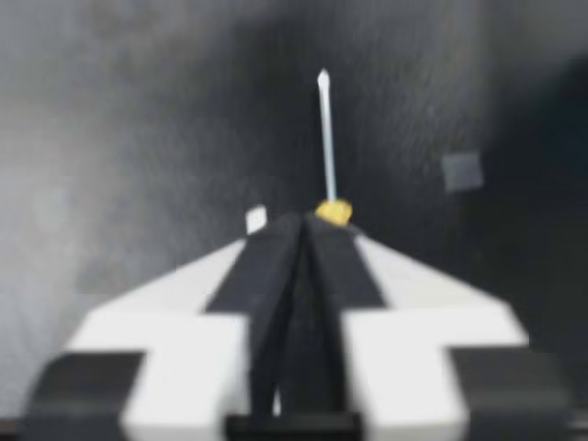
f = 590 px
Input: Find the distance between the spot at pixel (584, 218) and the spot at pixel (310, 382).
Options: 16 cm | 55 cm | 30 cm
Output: 16 cm
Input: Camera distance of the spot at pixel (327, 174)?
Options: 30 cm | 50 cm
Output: 30 cm
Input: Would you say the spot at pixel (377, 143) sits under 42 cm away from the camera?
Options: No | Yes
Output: Yes
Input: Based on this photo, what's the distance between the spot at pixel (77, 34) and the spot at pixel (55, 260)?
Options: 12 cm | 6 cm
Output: 12 cm
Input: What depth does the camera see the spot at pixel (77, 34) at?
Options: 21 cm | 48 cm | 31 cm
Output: 31 cm
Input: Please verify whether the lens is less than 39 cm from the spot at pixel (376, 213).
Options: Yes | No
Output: Yes
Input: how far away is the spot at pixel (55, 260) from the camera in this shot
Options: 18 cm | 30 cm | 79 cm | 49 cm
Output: 30 cm
